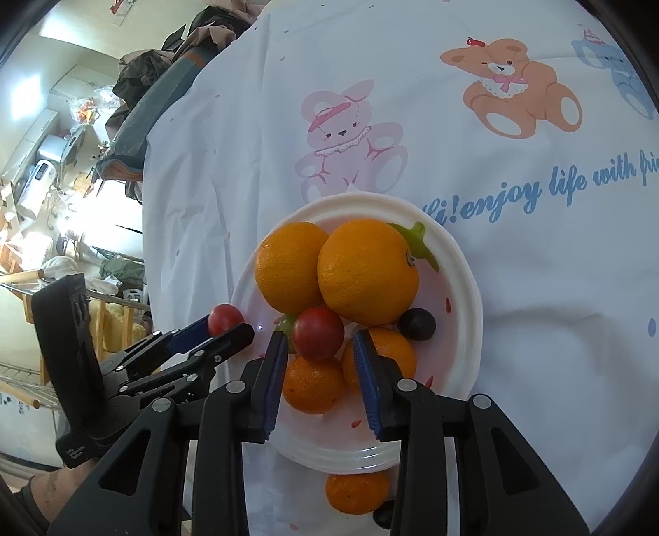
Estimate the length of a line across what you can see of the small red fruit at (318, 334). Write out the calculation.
True size: about 3.1 cm
Endpoints: (295, 322), (341, 346)
Apparent size = sqrt((341 - 295)^2 + (346 - 322)^2) = 52 px
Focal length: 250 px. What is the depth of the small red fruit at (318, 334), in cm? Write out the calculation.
Depth = focal length * true size / apparent size = 250 * 3.1 / 52 = 14.9 cm
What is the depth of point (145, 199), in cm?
35.8
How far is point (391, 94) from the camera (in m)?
0.184
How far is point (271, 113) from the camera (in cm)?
27.9
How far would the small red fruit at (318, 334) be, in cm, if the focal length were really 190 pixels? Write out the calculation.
Depth = focal length * true size / apparent size = 190 * 3.1 / 52 = 11.3 cm
